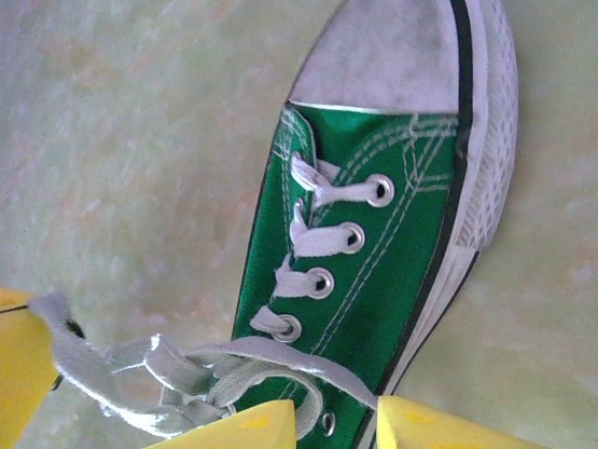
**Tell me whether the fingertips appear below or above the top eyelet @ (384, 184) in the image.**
Below.

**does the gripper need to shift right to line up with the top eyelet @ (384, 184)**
Yes.

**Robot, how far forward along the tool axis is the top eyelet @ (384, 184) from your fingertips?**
About 2.1 inches.

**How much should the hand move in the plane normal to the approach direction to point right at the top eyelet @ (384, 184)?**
Right: 0.6 inches and up: 1.5 inches.

